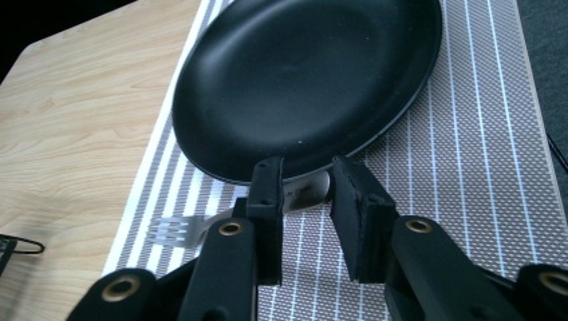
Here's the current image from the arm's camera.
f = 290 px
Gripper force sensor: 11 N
Tell me whether the surface at <62, 66> is closer to the camera than the surface at <228, 118>. Format: JSON -> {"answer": false}
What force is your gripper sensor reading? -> My gripper force sensor reads 11 N.
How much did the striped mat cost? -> I can't tell that from a photo.
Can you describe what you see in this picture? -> My black gripper is over a striped mat on a light wooden surface, with a dark round dish and a fork in front of it.
Depth check: is the surface at <406, 66> in front of the surface at <67, 106> from the camera's point of view? Format: JSON -> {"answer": true}
distance camera the plate @ <302, 74>
Report lengths in millimetres. A rough figure will do. Format: JSON -> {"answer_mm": 226}
i need the depth for the surface at <454, 209>
Report lengths in millimetres. A rough figure will do. Format: JSON -> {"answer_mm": 154}
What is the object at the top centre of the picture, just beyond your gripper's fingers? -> It is a dark, shallow plate or dish.
